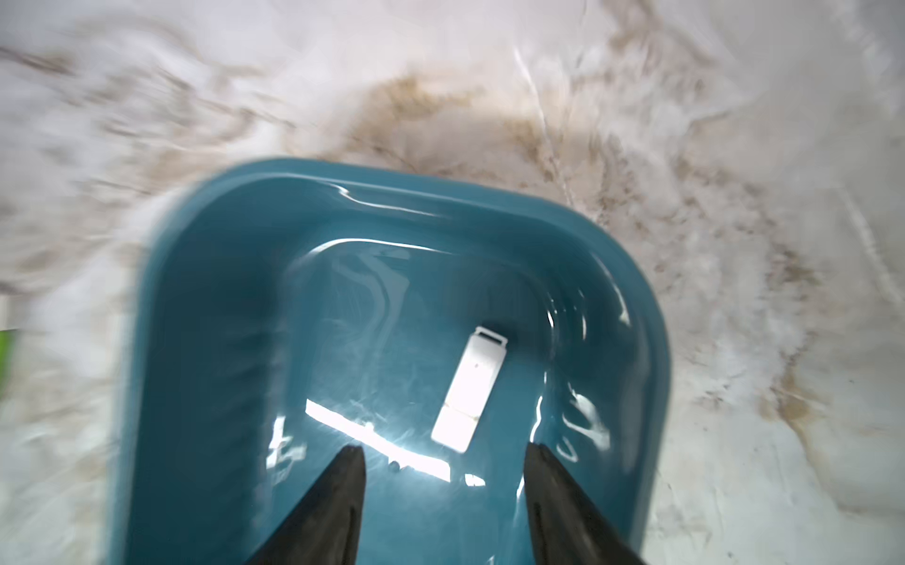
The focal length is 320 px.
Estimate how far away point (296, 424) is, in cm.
16.1
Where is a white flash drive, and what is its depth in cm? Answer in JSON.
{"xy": [485, 350], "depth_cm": 14.8}
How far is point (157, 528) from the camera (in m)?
0.11
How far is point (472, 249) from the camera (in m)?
0.15
